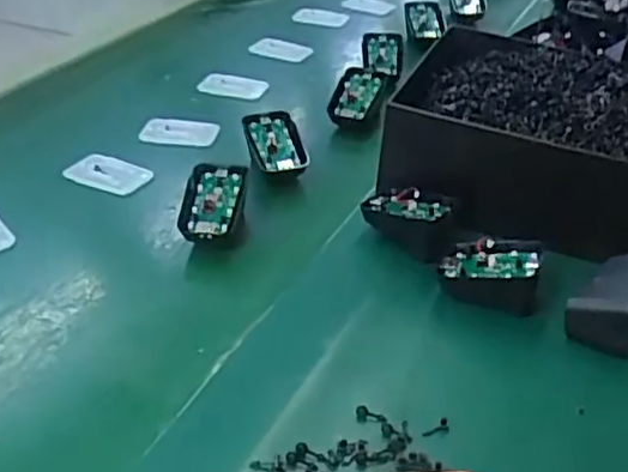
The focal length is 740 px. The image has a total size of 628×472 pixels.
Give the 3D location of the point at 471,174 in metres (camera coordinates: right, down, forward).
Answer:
(0.115, -0.045, 0.539)

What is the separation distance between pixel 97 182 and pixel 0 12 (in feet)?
1.205

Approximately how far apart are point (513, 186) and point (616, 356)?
14.1 cm

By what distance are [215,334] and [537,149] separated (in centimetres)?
25.8

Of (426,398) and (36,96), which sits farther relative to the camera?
(36,96)

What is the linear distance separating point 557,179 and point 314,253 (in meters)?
0.184

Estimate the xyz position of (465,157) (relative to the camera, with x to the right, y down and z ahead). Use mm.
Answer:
(110, -57, 538)

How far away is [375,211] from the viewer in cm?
55.4

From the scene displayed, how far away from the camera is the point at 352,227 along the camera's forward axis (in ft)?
1.891

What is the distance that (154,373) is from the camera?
44.6cm

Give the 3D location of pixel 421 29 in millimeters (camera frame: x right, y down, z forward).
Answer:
(128, -245, 896)

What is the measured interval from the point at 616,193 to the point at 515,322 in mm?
118

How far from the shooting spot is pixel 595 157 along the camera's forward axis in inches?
20.18

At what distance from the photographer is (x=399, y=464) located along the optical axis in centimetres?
38.5

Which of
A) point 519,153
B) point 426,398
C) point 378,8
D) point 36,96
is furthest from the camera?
point 378,8

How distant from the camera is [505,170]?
0.529m

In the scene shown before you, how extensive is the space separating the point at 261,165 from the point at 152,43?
0.318 m

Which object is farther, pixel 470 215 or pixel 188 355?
pixel 470 215

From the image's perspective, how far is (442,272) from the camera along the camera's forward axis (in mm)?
498

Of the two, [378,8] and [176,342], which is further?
[378,8]

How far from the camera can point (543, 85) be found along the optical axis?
0.594m

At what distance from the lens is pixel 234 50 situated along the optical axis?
2.913 feet

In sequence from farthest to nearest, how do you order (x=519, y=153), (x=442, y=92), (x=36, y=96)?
(x=36, y=96) > (x=442, y=92) > (x=519, y=153)
